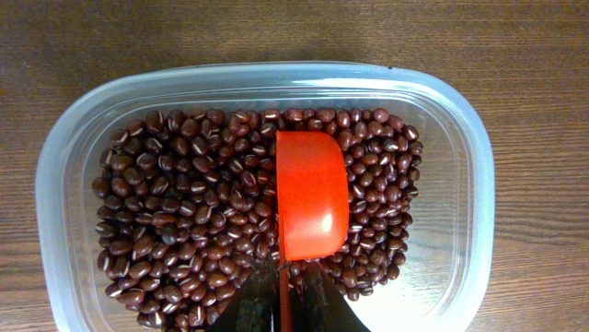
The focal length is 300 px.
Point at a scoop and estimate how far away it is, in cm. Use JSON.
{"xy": [311, 180], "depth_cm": 11.7}
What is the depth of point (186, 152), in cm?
11.7
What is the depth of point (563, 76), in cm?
19.2
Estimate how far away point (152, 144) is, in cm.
11.2
